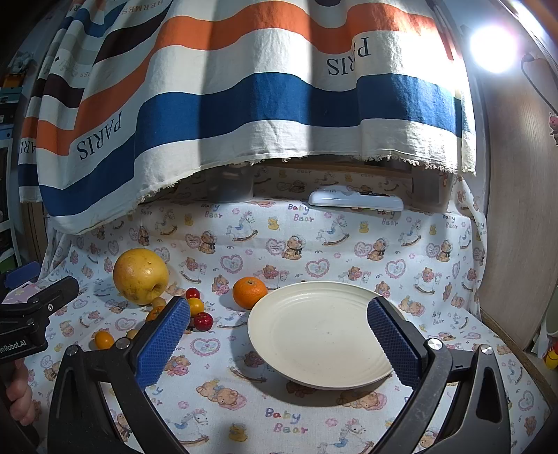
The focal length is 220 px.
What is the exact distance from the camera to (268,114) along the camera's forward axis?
0.705 ft

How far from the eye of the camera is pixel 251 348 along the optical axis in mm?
221

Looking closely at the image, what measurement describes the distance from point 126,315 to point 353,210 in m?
0.371

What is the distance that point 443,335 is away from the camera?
238 millimetres

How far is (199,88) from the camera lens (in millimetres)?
224

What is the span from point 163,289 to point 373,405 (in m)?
0.319

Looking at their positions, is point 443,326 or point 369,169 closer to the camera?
point 443,326

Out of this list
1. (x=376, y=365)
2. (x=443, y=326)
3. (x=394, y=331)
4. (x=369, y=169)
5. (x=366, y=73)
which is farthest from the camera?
(x=369, y=169)

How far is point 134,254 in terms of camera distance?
25.7 centimetres

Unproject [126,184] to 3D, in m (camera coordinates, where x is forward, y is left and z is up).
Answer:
(0.246, 0.220, 0.074)

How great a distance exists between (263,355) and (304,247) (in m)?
0.169

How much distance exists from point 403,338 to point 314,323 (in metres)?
0.206

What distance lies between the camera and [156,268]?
0.890 feet

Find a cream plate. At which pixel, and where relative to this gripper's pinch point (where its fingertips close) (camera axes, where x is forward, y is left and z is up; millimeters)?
(324,335), offset (105, -54, -84)

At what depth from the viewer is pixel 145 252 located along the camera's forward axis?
0.273m

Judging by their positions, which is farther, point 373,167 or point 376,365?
point 373,167

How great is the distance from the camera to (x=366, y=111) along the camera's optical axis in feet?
0.742

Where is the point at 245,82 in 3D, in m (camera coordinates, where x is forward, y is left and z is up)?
(0.209, 0.040, 0.185)
